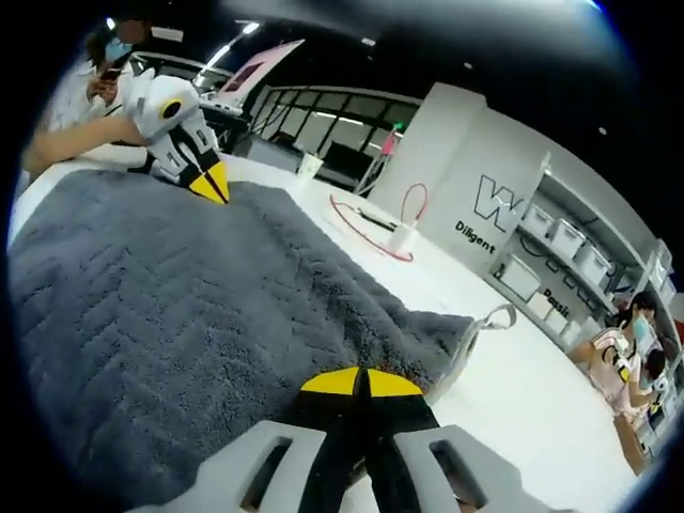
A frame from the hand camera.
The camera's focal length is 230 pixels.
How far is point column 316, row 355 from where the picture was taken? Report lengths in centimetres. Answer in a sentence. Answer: Point column 316, row 355 has a depth from the camera of 11.4 centimetres.
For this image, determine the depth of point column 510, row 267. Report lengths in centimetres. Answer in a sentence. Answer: The estimated depth of point column 510, row 267 from the camera is 173.7 centimetres.
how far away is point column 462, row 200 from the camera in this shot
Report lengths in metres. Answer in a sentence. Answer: Measured from the camera, point column 462, row 200 is 2.283 metres away.
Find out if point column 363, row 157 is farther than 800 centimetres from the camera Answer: No
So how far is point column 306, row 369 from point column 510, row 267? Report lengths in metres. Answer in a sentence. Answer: The Euclidean distance from point column 306, row 369 to point column 510, row 267 measures 2.187 metres.
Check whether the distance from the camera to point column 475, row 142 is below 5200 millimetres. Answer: Yes
